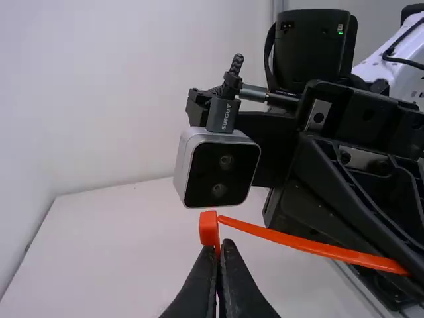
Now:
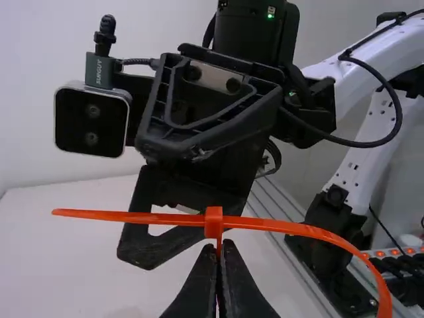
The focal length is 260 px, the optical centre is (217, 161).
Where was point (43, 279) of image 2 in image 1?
[98, 276]
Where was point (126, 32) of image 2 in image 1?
[154, 42]
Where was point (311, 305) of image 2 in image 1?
[353, 297]
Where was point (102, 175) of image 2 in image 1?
[138, 178]
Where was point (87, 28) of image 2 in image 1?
[119, 42]
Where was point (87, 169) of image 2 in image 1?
[124, 174]
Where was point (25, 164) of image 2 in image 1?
[70, 172]
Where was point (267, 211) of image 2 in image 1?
hidden
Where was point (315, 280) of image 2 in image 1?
[355, 273]
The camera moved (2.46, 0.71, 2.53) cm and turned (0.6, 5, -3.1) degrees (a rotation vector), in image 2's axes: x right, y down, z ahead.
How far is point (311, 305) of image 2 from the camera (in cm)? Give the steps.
Same point in image 1: (353, 297)
Lens distortion: small
Without the rotation = (353, 297) rotated by (-0.6, -5, 3.1) degrees = (319, 301)
Disparity in x = 319 - 311 = 8 px, too small to triangulate
Depth ~ 46.7 cm
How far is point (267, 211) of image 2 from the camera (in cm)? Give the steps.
Same point in image 1: hidden, so can't triangulate
Depth ~ 67.4 cm
